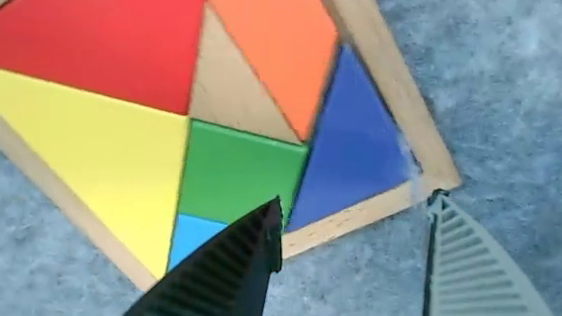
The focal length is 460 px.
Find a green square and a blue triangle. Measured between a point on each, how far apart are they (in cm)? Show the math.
Green square: pixel (243, 170), depth ≈ 14.1 cm
Blue triangle: pixel (354, 134), depth ≈ 13.5 cm
Difference across the image ≈ 3.6 cm
Depth difference = 14.1 - 13.5 = 0.6 cm
Straight-line distance = √(difference across the image² + depth difference²) = √(3.6² + 0.6²) = 3.6 cm
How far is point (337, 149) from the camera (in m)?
0.138
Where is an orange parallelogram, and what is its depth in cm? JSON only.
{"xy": [274, 15], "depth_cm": 12.0}
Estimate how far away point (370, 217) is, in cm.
15.0
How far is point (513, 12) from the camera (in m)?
0.126
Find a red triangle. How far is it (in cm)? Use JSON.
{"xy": [107, 5], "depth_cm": 12.0}
